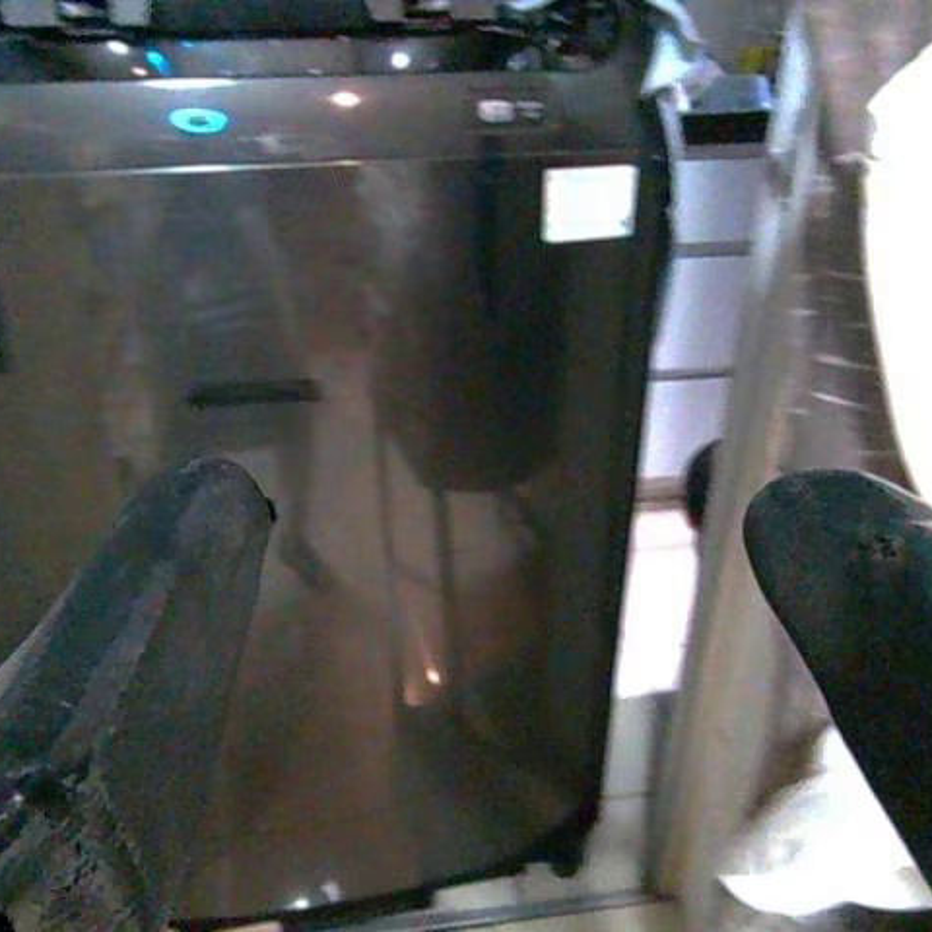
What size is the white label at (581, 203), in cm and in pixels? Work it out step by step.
Real size ≈ 6.1 cm
Endpoints: (544, 203), (635, 203)
Size in pixels = 635 - 544 = 91 px
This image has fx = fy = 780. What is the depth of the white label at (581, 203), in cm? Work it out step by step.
Depth = focal length × real size / size in pixels = 780 × 6.1 / 91 = 52.3 cm
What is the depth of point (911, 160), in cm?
23.4
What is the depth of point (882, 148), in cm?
24.1
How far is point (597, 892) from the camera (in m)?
0.802
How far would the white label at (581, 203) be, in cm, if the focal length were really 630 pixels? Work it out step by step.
Depth = focal length × real size / size in pixels = 630 × 6.1 / 91 = 42.2 cm
